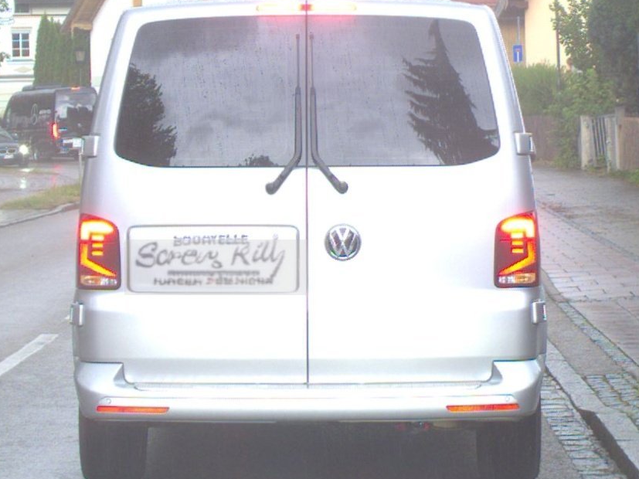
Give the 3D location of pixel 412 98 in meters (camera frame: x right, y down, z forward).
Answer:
(0.35, -0.52, 9.82)

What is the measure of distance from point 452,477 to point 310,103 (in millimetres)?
1470

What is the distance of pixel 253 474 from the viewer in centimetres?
983

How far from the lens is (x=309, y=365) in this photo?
982cm

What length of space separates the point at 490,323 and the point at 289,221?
852mm

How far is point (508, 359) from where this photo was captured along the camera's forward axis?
9.83 meters

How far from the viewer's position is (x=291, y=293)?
32.3ft

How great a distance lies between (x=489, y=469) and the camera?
32.2 ft

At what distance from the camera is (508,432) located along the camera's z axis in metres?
9.82

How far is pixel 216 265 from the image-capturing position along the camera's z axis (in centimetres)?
990

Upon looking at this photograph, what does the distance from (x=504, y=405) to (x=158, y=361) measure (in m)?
1.29

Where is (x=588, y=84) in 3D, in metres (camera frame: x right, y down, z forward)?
(6.21, -3.56, 60.96)

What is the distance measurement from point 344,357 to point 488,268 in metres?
0.63

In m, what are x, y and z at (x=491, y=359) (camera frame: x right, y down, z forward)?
(0.63, 0.44, 9.84)

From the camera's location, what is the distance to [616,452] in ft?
38.8

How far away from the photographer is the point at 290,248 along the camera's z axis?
32.3 feet
